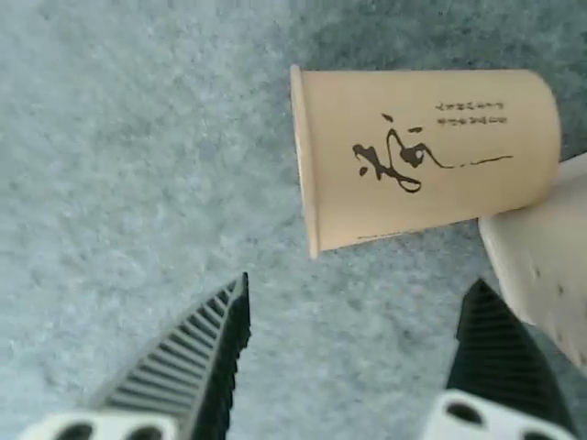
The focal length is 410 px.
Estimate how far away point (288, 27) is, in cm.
18.6
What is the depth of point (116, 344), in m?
0.23
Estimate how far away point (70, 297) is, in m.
0.23
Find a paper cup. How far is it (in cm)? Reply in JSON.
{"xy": [404, 151], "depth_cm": 12.4}
